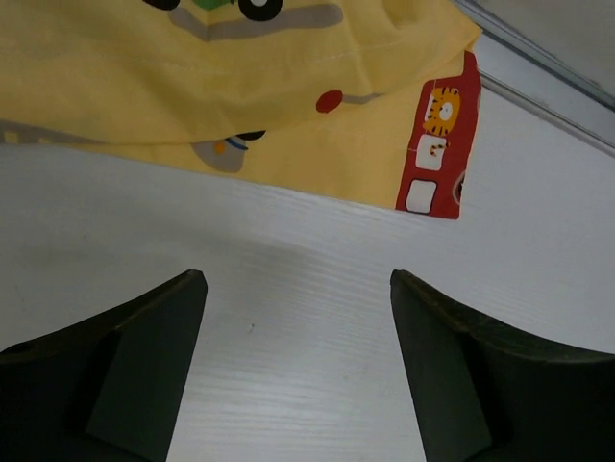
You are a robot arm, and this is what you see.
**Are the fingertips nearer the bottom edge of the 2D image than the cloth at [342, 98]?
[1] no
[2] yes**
[2]

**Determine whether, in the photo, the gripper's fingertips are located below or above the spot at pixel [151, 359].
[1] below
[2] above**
[2]

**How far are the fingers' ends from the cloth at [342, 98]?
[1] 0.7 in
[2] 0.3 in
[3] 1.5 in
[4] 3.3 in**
[4]

